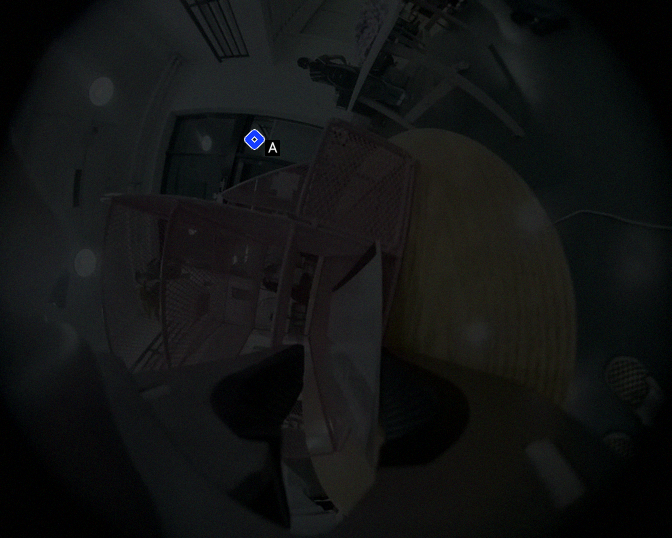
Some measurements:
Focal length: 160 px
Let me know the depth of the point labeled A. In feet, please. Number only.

8.0

